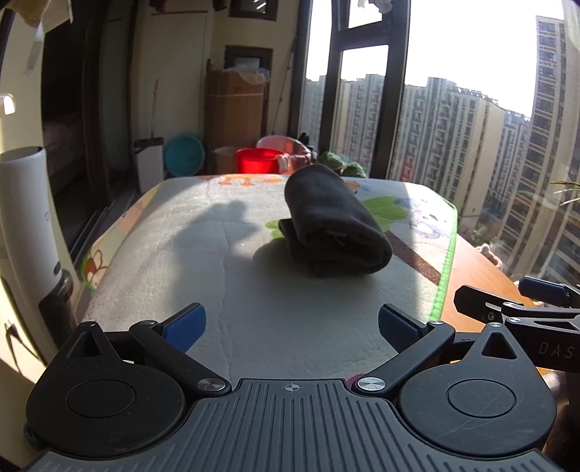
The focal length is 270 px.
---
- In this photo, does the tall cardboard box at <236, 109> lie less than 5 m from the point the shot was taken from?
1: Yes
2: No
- 1
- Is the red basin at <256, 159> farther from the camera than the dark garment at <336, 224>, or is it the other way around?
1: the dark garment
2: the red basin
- 2
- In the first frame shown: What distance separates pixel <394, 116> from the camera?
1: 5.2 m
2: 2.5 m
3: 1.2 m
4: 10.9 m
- 3
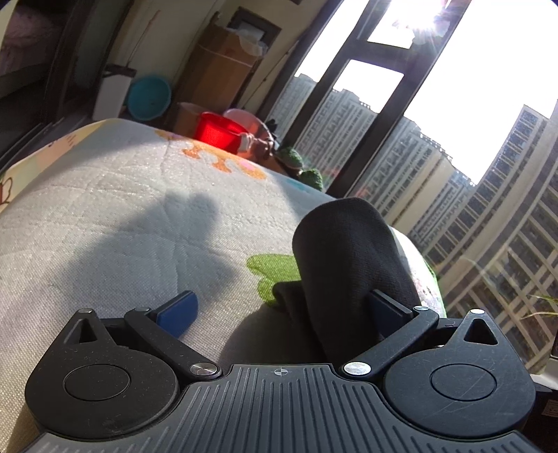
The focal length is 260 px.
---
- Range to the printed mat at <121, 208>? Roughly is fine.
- 0.2 m
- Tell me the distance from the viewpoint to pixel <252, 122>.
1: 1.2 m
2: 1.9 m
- 2
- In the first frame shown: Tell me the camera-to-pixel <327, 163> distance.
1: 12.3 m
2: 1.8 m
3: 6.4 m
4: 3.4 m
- 2
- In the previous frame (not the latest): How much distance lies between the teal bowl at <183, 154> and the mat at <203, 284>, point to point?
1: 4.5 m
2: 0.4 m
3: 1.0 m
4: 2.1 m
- 4
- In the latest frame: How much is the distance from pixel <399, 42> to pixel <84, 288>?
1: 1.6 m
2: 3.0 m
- 1
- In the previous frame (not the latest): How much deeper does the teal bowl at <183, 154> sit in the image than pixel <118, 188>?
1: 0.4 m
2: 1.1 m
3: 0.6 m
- 1
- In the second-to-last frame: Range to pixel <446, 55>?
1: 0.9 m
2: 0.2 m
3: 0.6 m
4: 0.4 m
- 1
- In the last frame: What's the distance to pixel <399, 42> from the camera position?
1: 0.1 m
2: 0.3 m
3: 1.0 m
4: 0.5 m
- 3
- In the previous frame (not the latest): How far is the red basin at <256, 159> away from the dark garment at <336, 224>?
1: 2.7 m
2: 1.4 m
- 2
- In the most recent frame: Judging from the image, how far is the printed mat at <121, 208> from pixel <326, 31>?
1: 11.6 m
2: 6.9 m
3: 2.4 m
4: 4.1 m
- 3
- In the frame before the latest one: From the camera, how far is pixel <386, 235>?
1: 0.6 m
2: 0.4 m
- 2
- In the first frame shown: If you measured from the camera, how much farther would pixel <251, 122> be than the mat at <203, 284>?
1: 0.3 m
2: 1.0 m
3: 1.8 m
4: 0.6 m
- 3
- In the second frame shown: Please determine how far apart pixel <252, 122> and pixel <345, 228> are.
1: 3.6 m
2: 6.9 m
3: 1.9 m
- 3
